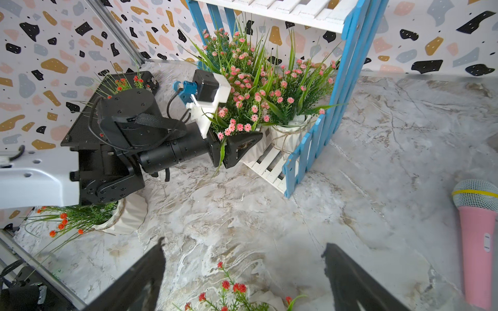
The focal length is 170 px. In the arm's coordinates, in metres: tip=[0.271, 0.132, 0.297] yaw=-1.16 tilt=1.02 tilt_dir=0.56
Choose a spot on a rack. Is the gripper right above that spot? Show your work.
Rack: pixel (347, 67)
Where the gripper would land: (280, 262)
Offset right in the picture ≈ 0.116 m
Offset up in the picture ≈ 0.195 m
Picture right, in the arm's axes = (cos(yaw), sin(yaw)) = (cos(-1.16), sin(-1.16)) = (0.399, -0.917)
Picture up, in the arm's axes = (-sin(yaw), cos(yaw)) = (0.917, 0.399)
Move = offset right × picture right + offset up × picture up = 0.116 × (0.399, -0.917) + 0.195 × (0.917, 0.399) = (0.225, -0.029) m
Target = tip + move = (0.271, 0.132) + (0.225, -0.029) = (0.496, 0.103) m
Length of the move = √(0.225² + (-0.029)²) = 0.227 m
Lined up (within 0.02 m)? 0.227 ≥ 0.02, so no
